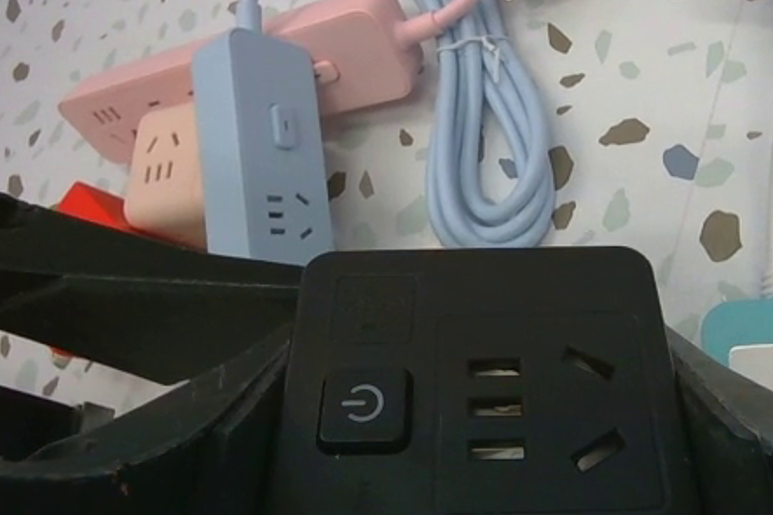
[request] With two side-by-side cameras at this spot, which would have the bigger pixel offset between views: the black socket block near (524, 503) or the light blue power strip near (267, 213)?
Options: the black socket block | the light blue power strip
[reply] the black socket block
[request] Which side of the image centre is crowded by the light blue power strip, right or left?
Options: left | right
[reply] left
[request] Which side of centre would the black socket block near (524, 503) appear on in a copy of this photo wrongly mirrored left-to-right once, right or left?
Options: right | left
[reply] left
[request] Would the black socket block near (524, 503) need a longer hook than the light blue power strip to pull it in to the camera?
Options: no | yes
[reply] no
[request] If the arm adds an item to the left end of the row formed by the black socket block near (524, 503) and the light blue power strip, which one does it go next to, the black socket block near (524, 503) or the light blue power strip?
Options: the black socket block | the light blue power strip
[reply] the light blue power strip
